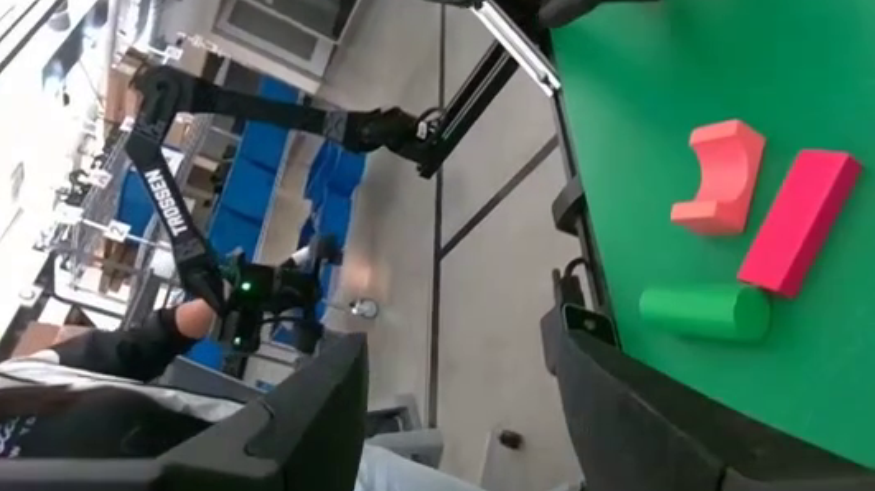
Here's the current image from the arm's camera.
If the robot turns its camera a little to the right, does the red block near <823, 175> move toward the middle of the view?
[A] yes [B] no
Answer:
A
In the picture, is moving to the green block near <701, 310> from the centre a move towards or away from the right edge?
[A] towards [B] away from
Answer:
A
Scanning this photo from bottom to top, which do you reach first, the green block near <701, 310> or the red block near <823, 175>?
[A] the green block [B] the red block
Answer:
A
